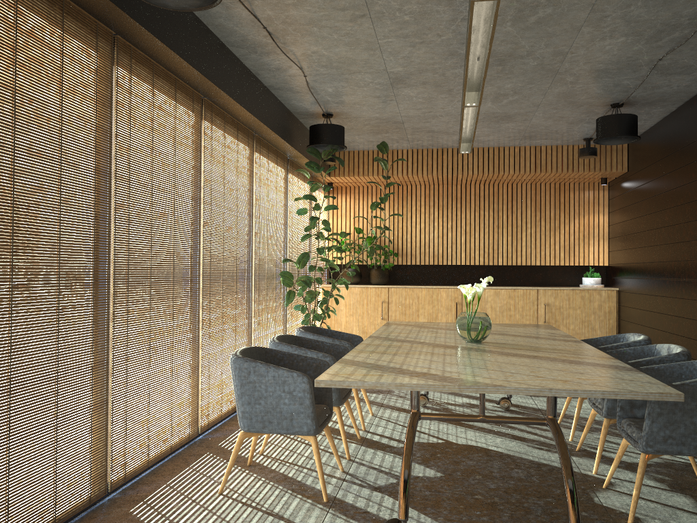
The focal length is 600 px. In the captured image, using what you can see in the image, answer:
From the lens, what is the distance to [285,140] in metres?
7.29

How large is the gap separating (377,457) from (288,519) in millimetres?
1366

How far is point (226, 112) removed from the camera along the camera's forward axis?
598 cm

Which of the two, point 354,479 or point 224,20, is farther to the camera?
point 224,20

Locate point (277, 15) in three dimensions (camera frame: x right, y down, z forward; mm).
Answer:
(-554, -1917, 4703)

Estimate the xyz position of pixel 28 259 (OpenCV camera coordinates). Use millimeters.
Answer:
(-1694, -9, 3193)

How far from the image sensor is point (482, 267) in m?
10.9

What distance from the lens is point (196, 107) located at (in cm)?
530

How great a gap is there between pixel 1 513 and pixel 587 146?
8.42 m

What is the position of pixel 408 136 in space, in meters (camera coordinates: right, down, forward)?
(0.89, -1.84, 8.87)

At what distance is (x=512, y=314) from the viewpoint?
32.7ft

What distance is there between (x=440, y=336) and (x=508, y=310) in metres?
4.90

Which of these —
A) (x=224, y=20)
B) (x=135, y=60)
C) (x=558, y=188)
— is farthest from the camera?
(x=558, y=188)

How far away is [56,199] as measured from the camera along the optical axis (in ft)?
11.2

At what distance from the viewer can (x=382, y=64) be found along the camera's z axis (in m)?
5.80

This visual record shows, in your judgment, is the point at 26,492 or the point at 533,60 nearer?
the point at 26,492

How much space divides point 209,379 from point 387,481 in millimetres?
2084

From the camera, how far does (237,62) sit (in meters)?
5.64

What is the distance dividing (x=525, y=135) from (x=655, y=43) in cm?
351

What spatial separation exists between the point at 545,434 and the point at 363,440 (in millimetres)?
1719

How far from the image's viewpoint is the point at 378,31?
5.01 metres

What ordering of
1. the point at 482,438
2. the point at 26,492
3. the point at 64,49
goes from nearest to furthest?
the point at 26,492, the point at 64,49, the point at 482,438

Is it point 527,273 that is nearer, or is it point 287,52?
point 287,52
